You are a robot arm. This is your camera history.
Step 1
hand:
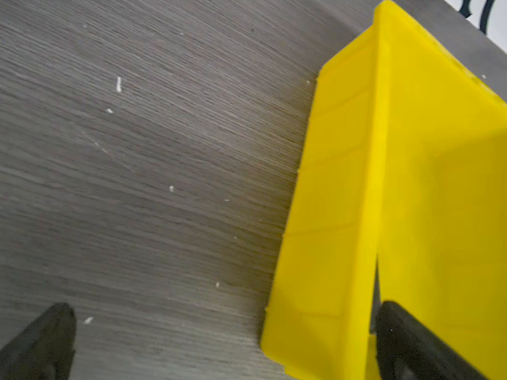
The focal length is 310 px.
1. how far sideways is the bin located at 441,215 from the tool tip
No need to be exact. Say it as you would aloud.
Eight inches right.
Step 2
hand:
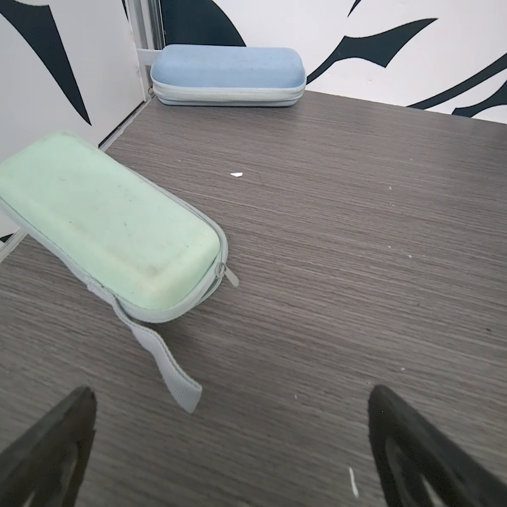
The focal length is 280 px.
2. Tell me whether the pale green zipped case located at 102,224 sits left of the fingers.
Yes.
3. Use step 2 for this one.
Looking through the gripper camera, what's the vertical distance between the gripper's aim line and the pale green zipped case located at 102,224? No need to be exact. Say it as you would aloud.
One inch up.
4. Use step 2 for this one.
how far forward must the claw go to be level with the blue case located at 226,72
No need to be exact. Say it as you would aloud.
Twelve inches.
